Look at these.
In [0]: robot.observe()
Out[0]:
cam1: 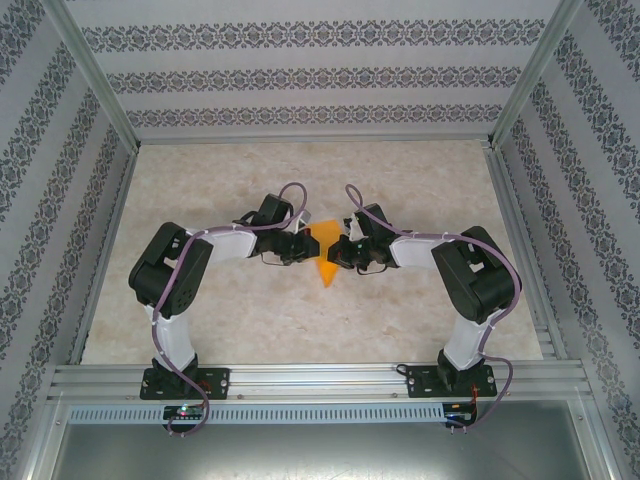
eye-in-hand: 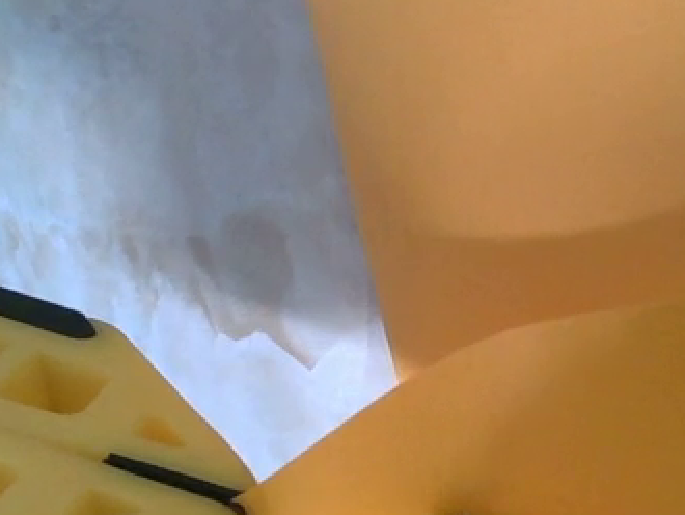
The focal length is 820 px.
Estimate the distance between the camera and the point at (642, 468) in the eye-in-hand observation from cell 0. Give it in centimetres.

~7.9 cm

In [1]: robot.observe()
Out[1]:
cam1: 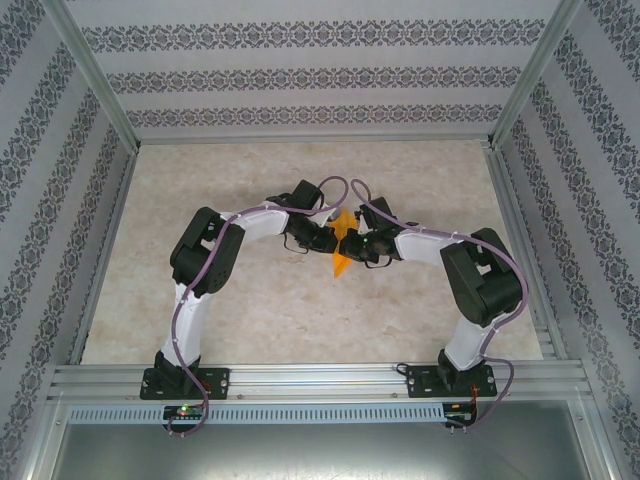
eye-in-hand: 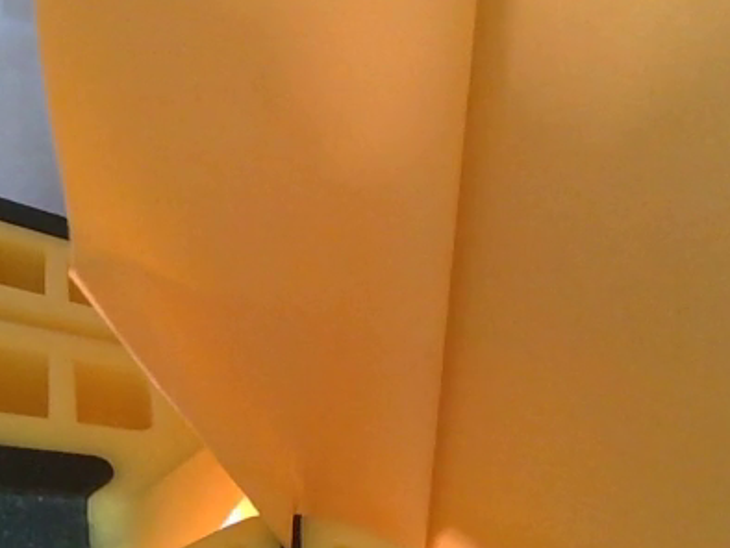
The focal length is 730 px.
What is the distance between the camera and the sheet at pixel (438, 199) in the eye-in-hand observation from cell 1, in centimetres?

~8.5 cm

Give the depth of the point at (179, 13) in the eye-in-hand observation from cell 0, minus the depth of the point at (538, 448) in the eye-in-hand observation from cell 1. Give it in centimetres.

7.4 cm

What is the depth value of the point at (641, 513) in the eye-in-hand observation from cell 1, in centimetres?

~8.4 cm

